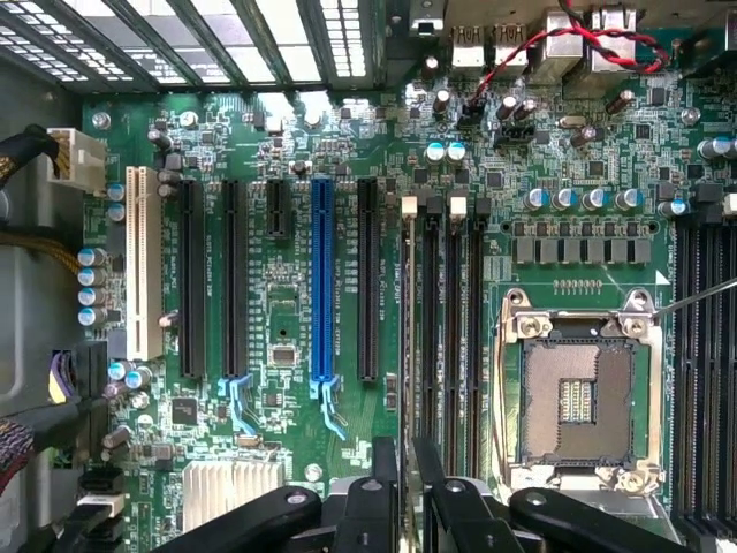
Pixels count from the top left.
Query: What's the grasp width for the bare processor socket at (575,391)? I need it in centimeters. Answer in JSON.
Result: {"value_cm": 4.9}
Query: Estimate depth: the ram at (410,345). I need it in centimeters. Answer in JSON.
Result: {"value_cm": 20.5}
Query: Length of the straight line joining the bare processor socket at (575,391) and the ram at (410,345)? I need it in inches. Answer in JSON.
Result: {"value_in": 3.1}
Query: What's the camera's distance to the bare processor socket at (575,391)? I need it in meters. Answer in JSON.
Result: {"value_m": 0.207}
